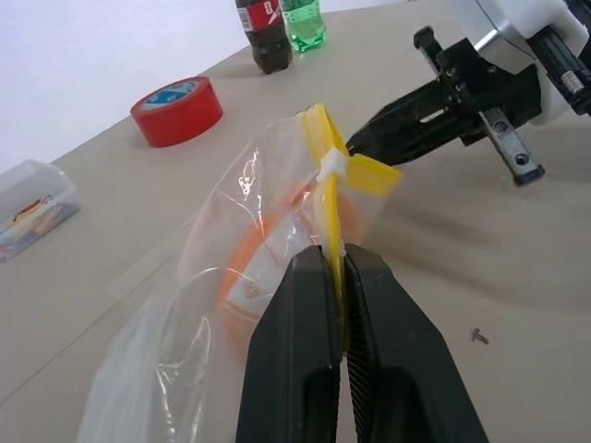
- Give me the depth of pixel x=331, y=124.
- Maybe 5.0 inches.
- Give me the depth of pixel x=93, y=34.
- Maybe 23.1 inches.
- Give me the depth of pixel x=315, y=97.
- Maybe 17.7 inches.
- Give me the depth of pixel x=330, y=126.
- Maybe 4.9 inches.
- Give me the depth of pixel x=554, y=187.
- Maybe 8.1 inches.
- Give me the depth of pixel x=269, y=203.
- Maybe 6.0 inches.
